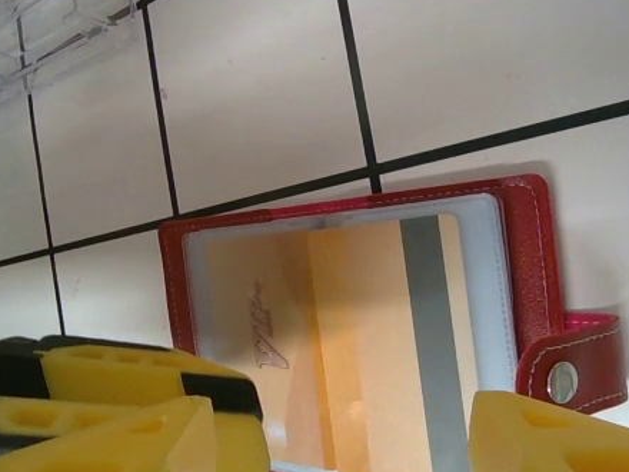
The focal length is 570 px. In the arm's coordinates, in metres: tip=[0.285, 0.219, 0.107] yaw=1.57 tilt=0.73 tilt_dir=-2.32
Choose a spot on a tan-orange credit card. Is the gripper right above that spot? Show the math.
Tan-orange credit card: at (366, 354)
Where the gripper would land: (500, 331)
Gap right in the picture ≈ -0.045 m
Gap up in the picture ≈ -0.012 m
Picture right, in the arm's axes = (cos(yaw), sin(yaw)) = (cos(1.57), sin(1.57)) = (0.001, 1.000)
Picture up, in the arm's axes = (-sin(yaw), cos(yaw)) = (-1.000, 0.001)
Move = gap right * picture right + gap up * picture up = -0.045 * (0.001, 1.000) + (-0.012) * (-1.000, 0.001) = (0.012, -0.045) m
Target = tip + move = (0.285, 0.219) + (0.012, -0.045) = (0.297, 0.174) m
Distance to move = sqrt(0.012^2 + (-0.045)^2) = 0.047 m
Lined up (within 0.02 m)? 0.047 >= 0.02, so no
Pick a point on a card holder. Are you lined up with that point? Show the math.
Card holder: at (533, 241)
Where the gripper would land: (500, 331)
Gap right in the picture ≈ 0.009 m
Gap up in the picture ≈ 0.026 m
Picture right, in the arm's axes = (cos(yaw), sin(yaw)) = (cos(1.57), sin(1.57)) = (0.001, 1.000)
Picture up, in the arm's axes = (-sin(yaw), cos(yaw)) = (-1.000, 0.001)
Move = gap right * picture right + gap up * picture up = 0.009 * (0.001, 1.000) + 0.026 * (-1.000, 0.001) = (-0.026, 0.009) m
Target = tip + move = (0.285, 0.219) + (-0.026, 0.009) = (0.259, 0.228) m
Distance to move = sqrt((-0.026)^2 + 0.009^2) = 0.028 m
Lined up (within 0.02 m)? 0.028 >= 0.02, so no
